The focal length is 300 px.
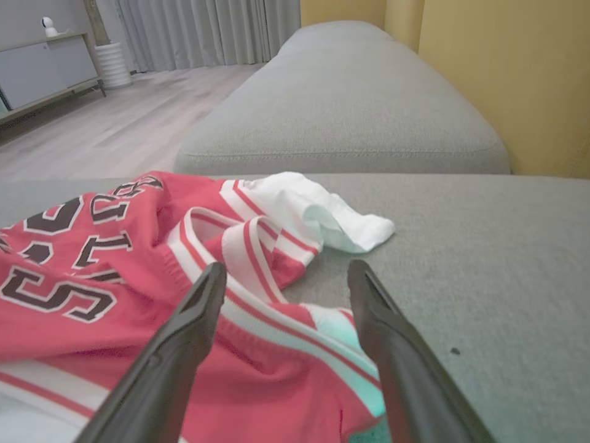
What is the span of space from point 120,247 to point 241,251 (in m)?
0.080

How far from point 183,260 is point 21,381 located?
0.096m

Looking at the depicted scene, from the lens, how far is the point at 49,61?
207.8 cm

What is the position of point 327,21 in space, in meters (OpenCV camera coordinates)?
(0.238, -1.461, 2.324)

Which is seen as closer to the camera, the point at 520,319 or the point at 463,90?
the point at 520,319

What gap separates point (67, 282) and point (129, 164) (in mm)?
1355

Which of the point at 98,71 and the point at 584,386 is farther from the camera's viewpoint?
the point at 98,71

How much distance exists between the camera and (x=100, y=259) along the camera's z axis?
7.09 inches

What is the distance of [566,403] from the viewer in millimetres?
122

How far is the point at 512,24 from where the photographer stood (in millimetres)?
540

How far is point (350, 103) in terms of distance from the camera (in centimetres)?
55.4

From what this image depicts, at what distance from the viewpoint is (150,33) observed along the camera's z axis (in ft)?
10.779

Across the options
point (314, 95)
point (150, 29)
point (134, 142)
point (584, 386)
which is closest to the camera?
point (584, 386)

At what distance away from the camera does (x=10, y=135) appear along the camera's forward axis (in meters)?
1.951

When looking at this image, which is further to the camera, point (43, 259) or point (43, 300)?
point (43, 259)

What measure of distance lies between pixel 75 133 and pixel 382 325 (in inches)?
89.57

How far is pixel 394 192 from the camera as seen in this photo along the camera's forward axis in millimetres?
283

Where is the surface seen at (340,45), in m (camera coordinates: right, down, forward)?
(0.160, -0.618, 1.121)

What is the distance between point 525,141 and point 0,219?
68.8 centimetres

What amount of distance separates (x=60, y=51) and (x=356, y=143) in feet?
8.889

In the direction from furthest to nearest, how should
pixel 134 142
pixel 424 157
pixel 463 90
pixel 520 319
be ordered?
pixel 134 142 > pixel 463 90 > pixel 424 157 > pixel 520 319

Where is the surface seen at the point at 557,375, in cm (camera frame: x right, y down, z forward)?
(11.9, 6.9, 13.1)

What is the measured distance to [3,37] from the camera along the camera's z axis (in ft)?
6.584
